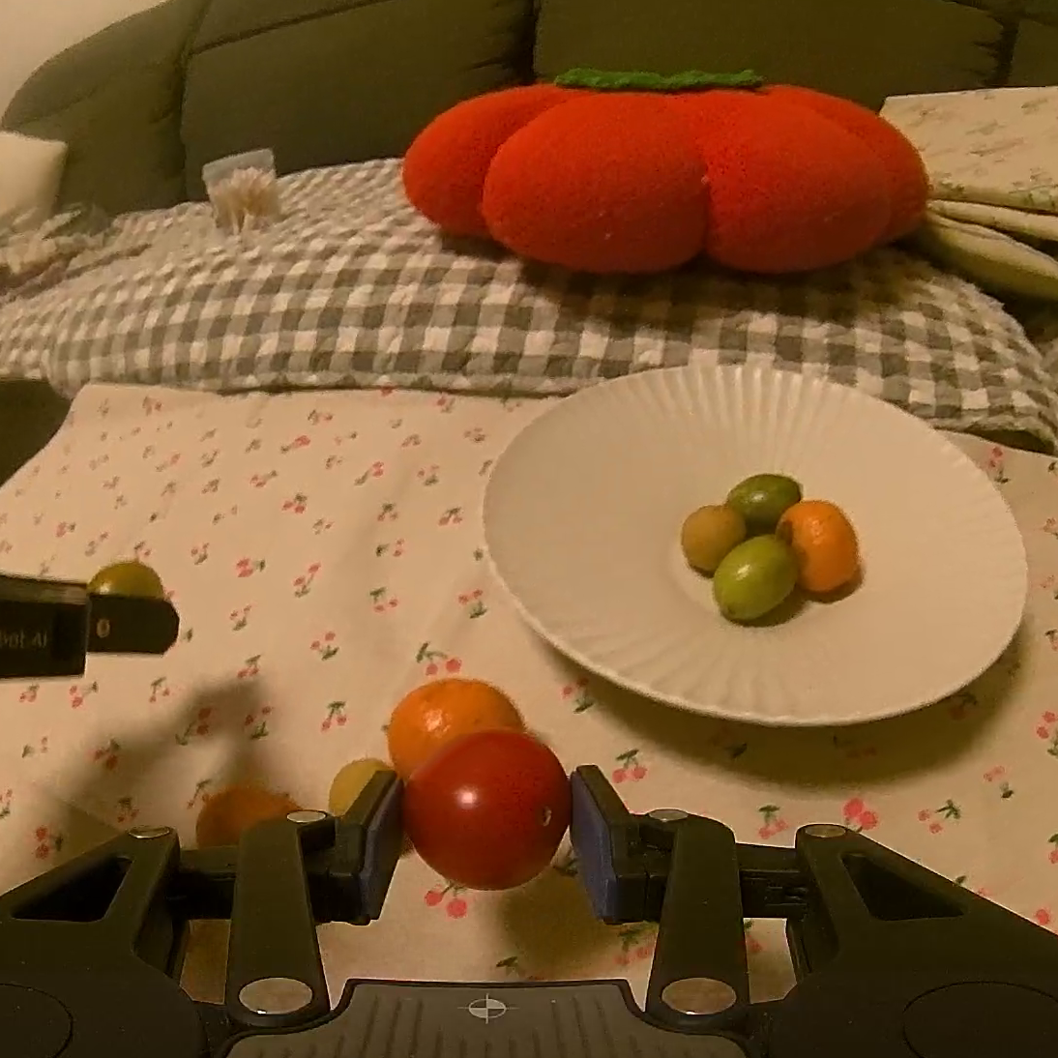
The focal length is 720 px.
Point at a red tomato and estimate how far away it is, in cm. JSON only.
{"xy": [485, 809], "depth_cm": 12.3}
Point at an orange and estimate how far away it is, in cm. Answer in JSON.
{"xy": [448, 709], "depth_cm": 20.6}
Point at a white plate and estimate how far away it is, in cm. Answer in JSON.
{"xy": [587, 499], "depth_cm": 28.9}
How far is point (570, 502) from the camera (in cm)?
28.5
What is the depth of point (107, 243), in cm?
80.0
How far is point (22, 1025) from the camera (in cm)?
4.5
